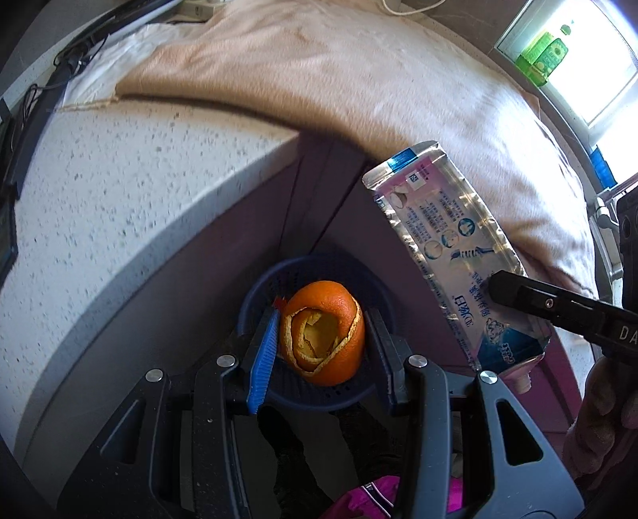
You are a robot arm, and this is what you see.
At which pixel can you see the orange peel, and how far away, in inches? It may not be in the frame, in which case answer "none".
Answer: column 322, row 333, 4.2 inches
